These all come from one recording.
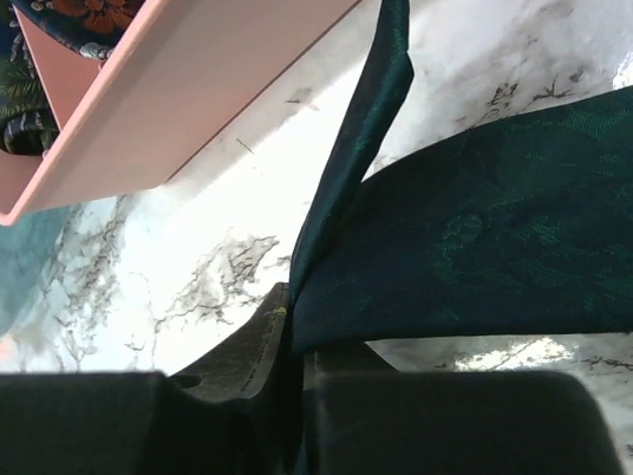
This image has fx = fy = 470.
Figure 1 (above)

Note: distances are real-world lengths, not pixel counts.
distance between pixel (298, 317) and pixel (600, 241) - 8 cm
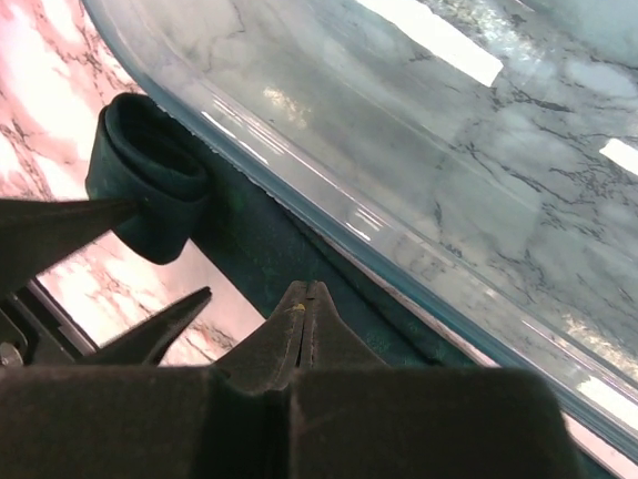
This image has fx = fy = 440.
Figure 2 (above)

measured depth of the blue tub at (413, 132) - 18 cm
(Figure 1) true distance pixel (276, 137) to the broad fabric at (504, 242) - 12 cm
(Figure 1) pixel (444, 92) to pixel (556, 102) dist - 4 cm
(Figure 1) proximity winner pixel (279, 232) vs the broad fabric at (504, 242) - The broad fabric at (504, 242)
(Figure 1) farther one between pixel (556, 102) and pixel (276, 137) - Pixel (276, 137)
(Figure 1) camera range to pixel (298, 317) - 11 cm
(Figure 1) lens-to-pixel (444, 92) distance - 16 cm
